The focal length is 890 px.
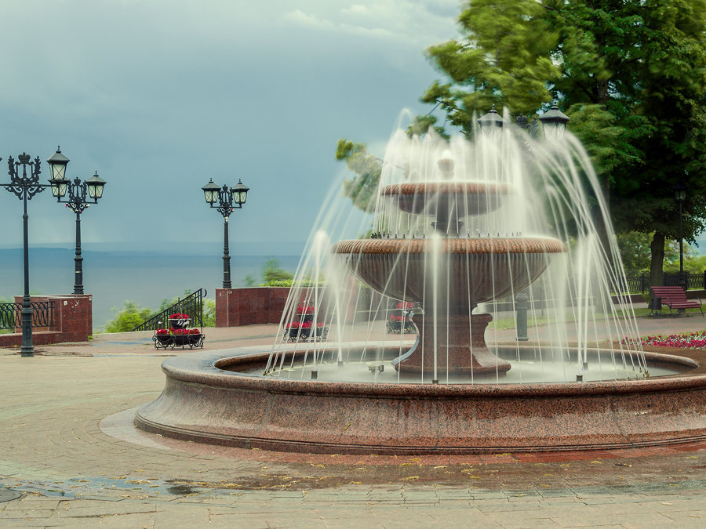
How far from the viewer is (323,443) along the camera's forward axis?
7.94 metres

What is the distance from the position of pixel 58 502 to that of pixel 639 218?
30.9 meters

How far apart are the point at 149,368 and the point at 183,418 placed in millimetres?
8537

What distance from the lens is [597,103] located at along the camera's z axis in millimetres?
33149

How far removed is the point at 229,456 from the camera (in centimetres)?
799

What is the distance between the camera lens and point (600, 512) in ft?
19.4

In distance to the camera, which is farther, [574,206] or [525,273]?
[574,206]

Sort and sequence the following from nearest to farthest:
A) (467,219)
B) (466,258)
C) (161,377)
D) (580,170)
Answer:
(466,258) → (467,219) → (161,377) → (580,170)

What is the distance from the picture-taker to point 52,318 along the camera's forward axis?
24557 mm

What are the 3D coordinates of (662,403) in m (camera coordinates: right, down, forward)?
(2.87, 1.29, 8.27)

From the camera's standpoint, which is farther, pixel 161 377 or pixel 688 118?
pixel 688 118

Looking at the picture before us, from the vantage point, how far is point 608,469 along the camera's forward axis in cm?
719

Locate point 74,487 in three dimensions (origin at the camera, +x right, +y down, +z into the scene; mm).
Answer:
(-2161, 1737, 6857)

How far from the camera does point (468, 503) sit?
6.21 m

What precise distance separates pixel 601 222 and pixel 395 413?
28.2 meters

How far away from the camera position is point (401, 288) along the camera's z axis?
10409 mm

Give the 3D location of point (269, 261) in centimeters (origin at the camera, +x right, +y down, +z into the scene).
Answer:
(-492, -18, 5215)

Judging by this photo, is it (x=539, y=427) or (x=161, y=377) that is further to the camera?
(x=161, y=377)

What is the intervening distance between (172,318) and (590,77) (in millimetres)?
18613

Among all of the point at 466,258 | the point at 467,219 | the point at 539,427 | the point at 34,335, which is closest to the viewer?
the point at 539,427

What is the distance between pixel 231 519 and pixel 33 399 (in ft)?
24.6

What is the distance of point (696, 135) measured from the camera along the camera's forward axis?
31824mm

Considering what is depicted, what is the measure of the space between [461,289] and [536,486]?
393 cm
